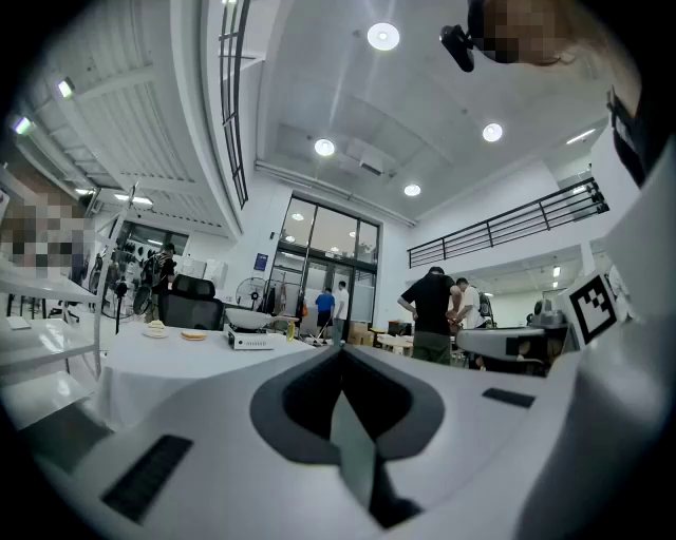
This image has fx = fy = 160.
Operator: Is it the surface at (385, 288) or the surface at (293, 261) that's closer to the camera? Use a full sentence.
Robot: Depth-wise, of the surface at (385, 288) and the surface at (293, 261), the nearer is the surface at (293, 261).
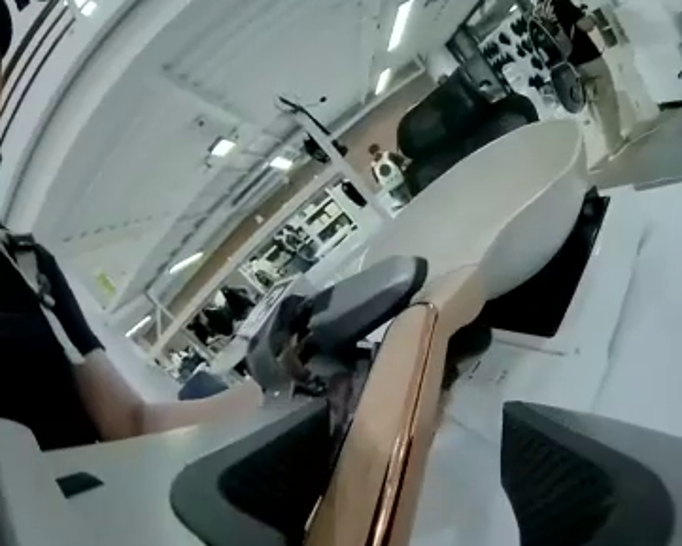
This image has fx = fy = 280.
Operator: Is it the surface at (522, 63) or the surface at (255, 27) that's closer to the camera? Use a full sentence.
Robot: Depth-wise, of the surface at (522, 63) and the surface at (255, 27), the nearer is the surface at (255, 27).
